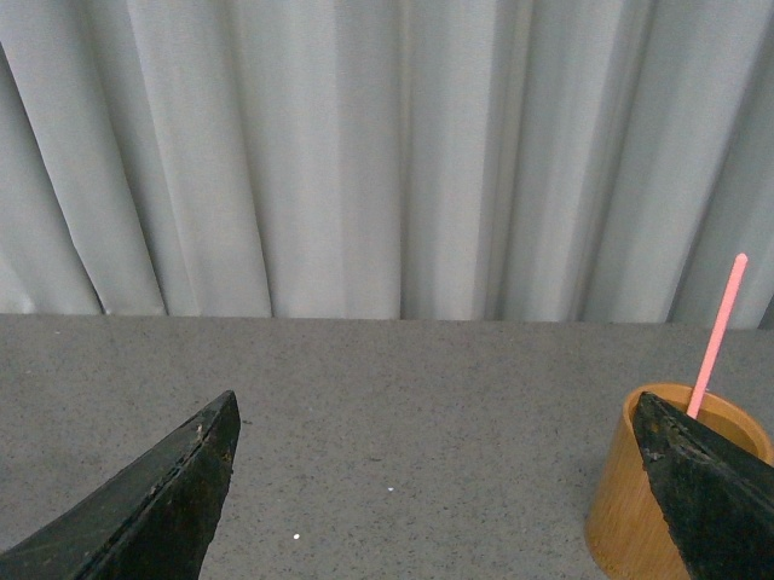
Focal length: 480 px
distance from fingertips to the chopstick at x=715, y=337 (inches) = 12
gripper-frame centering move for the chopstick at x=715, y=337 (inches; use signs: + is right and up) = [8, -4]
